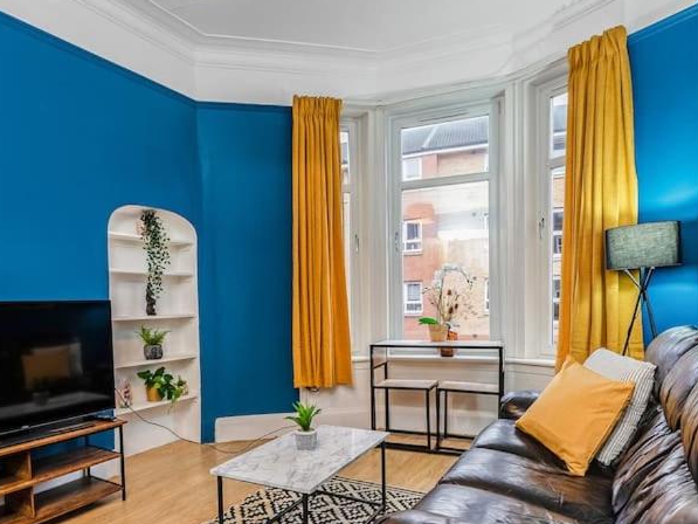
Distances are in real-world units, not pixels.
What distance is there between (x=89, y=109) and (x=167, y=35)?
3.29 feet

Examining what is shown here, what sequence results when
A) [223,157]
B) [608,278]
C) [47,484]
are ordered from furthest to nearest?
[223,157], [608,278], [47,484]

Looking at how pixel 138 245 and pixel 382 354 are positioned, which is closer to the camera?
pixel 138 245

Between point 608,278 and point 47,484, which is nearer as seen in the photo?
point 47,484

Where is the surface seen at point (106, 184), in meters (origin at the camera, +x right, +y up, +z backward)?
(-1.67, 0.53, -3.27)

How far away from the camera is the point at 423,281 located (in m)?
4.50

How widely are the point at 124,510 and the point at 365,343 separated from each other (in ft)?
8.04

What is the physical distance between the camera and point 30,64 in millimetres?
2808

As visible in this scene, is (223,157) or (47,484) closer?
(47,484)

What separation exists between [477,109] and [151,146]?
8.74ft

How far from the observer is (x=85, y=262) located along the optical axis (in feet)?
10.1

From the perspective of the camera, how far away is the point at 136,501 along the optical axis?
2.66 metres

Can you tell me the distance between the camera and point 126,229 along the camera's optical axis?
3.50m

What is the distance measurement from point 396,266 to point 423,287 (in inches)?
11.5

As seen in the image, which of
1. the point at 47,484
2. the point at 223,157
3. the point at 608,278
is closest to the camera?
the point at 47,484

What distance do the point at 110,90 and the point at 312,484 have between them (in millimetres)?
2917

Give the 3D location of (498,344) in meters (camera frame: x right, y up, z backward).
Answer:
(1.07, -0.63, -3.96)

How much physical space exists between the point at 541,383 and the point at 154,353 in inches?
112

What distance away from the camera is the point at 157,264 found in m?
3.60

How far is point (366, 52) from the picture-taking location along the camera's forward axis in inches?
173

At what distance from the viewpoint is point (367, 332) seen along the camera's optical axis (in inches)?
176

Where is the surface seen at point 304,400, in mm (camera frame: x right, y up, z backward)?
(-396, -1179, -4176)

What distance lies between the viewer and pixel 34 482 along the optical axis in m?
2.20
